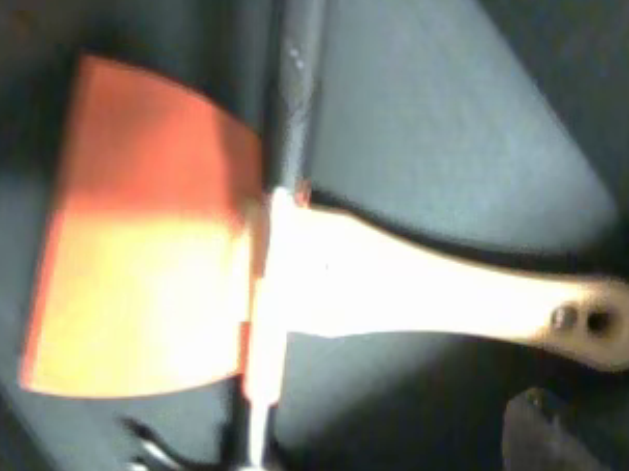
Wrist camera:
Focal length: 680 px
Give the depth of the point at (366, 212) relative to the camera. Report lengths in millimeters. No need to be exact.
214
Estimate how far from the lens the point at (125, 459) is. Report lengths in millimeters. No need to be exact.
208
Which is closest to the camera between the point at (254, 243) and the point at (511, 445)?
point at (511, 445)
